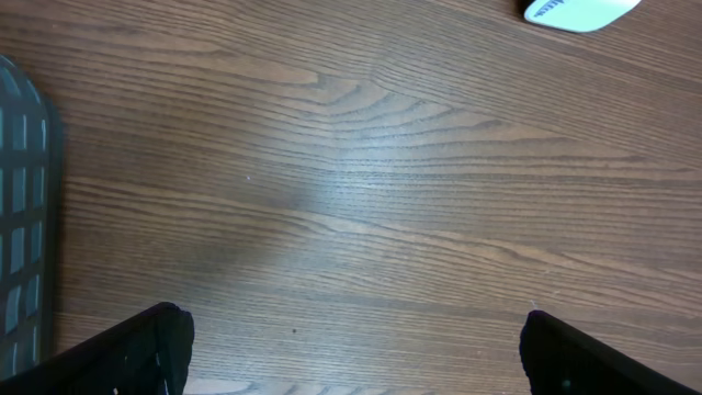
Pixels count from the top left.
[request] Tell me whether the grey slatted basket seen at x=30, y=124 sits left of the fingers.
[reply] Yep
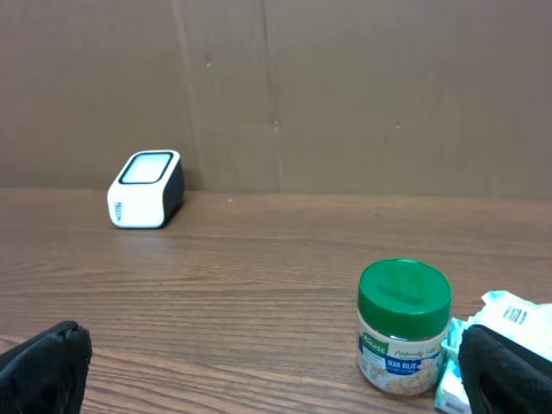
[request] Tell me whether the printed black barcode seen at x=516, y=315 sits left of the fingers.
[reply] Nope
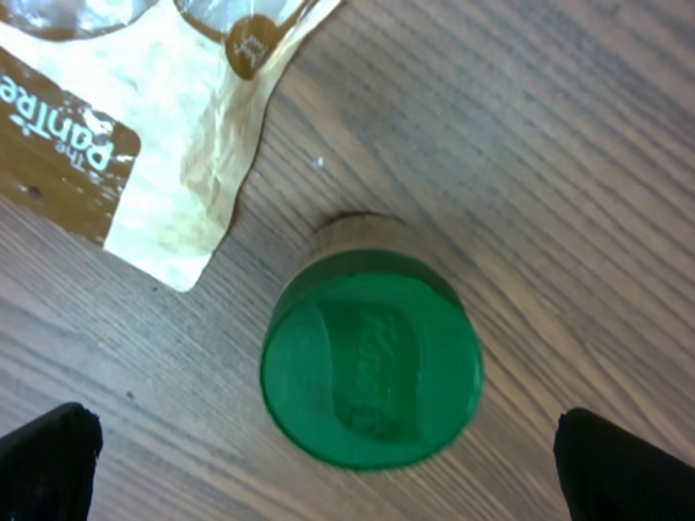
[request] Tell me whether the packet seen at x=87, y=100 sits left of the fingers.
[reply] Yep
